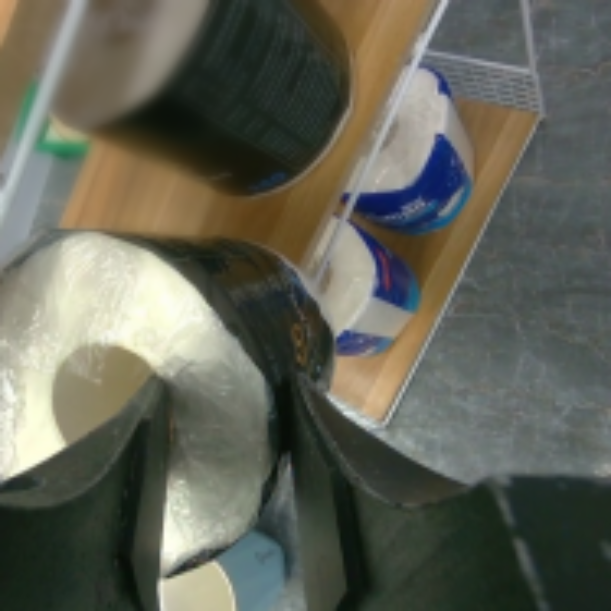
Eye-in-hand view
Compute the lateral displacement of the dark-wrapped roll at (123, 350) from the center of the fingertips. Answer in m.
0.028 meters to the left
